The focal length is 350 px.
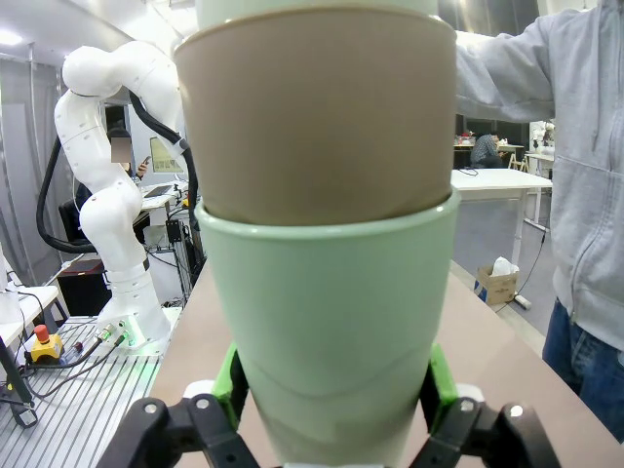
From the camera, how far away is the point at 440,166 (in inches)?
2.83

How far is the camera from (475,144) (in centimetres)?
593.6

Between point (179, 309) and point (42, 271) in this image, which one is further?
point (42, 271)

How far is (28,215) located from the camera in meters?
3.18

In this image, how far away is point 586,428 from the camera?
301mm

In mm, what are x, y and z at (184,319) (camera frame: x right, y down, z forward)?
(-256, 145, 664)

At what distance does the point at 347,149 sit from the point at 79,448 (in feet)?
2.37

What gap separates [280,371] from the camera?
89 mm

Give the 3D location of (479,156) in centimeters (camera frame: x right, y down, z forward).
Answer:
(292.7, -159.5, 547.3)

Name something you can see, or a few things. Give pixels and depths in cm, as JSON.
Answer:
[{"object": "mint cup", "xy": [331, 322], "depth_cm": 7.7}, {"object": "tan cup", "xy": [312, 116], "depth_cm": 6.0}]

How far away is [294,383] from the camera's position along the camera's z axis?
0.294 feet

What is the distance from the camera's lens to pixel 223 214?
3.02 inches

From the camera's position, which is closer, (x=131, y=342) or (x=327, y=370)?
(x=327, y=370)

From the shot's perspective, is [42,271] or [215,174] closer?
[215,174]

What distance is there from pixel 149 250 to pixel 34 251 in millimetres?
2333

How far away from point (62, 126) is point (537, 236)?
419.4 centimetres

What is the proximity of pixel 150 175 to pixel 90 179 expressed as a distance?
9.503 feet

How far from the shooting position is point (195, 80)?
0.213ft
